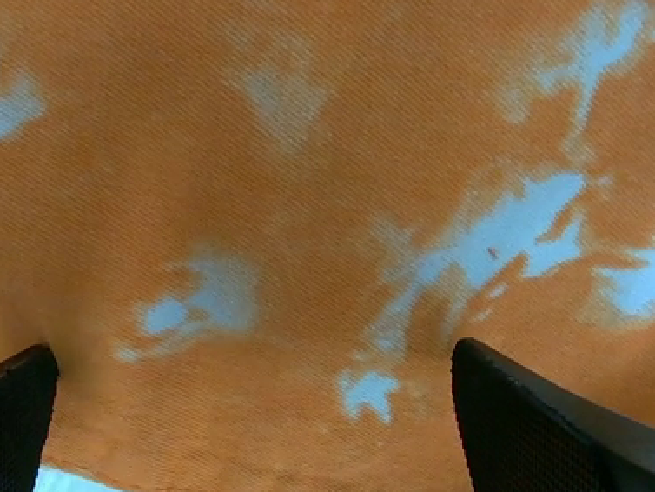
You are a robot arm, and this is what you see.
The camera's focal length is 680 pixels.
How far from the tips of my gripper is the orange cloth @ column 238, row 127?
approx. 4.9cm
